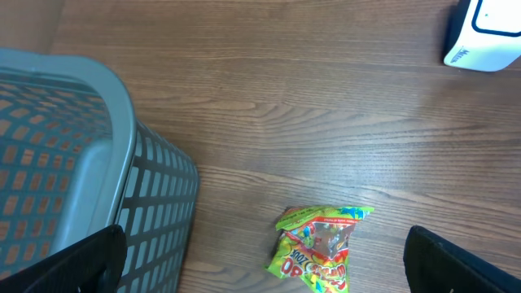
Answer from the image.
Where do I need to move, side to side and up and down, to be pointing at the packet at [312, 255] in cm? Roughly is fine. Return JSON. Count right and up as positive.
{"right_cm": 7, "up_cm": -24}
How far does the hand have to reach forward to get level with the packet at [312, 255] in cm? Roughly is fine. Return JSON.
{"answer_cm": 21}
